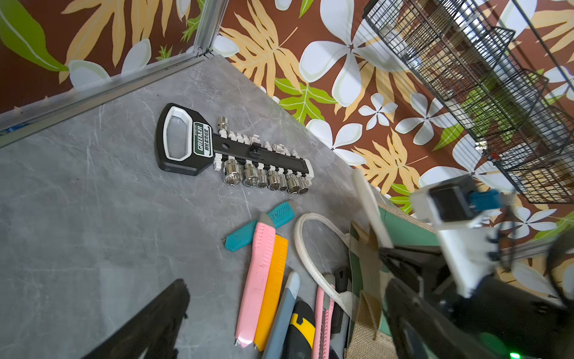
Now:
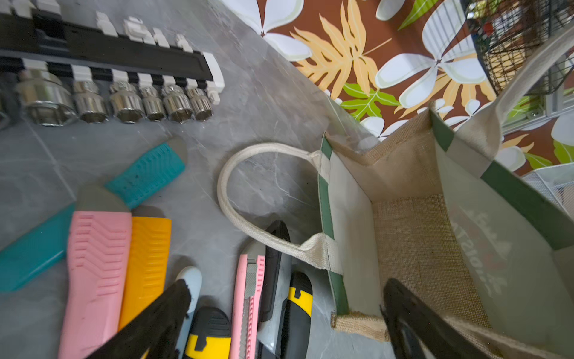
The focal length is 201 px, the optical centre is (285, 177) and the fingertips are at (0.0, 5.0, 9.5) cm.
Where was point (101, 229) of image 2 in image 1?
[266, 233]
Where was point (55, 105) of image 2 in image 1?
[255, 178]
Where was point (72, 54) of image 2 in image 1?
[259, 158]
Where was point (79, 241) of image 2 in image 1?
[259, 236]
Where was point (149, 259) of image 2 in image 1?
[279, 258]
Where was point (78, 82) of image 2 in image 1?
[259, 169]
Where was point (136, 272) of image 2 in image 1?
[274, 262]
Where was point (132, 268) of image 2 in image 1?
[273, 259]
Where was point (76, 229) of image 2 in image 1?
[258, 230]
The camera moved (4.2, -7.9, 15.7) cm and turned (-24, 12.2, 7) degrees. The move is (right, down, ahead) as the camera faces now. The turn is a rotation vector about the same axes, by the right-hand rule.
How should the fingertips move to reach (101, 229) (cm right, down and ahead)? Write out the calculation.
In image 1: (266, 233)
Lens distortion: small
With the camera's turn undone = (266, 233) rotated by (24, -12.2, -7) degrees = (224, 152)
Shift in x = 224 - 101 = 123 px
Pixels from centre = 224 - 285 = -61 px
Depth = (focal length * move right - pixels from centre * move ahead) / shift = (201 * 4.2 - (-61) * 15.7) / 123 = (844.2 - (-957.7)) / 123 = 1801.9 / 123 = 14.6 cm
Right of the camera ~ -13.4 cm
Down from the camera ~ 3.5 cm
From the fingertips = (right, down, depth) - fingertips = (-13.4, 3.5, 14.6) - (0.0, 5.0, 9.5) = (-13.4, -1.5, 5.1) cm
Is that point where the fingertips would close? no
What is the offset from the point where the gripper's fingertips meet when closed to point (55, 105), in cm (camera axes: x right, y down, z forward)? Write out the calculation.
In image 1: (255, 178)
Lens distortion: small
With the camera's turn undone = (255, 178) rotated by (24, -12.2, -7) degrees = (198, 93)
Shift in x = 198 - 55 = 143 px
Pixels from centre = 198 - 285 = -87 px
Depth = (focal length * move right - pixels from centre * move ahead) / shift = (201 * 4.2 - (-87) * 15.7) / 143 = (844.2 - (-1365.9)) / 143 = 2210.1 / 143 = 15.5 cm
Right of the camera ~ -17.8 cm
Down from the camera ~ -5.2 cm
From the fingertips = (right, down, depth) - fingertips = (-17.8, -5.2, 15.5) - (0.0, 5.0, 9.5) = (-17.8, -10.2, 6.0) cm
Is that point where the fingertips would close? no
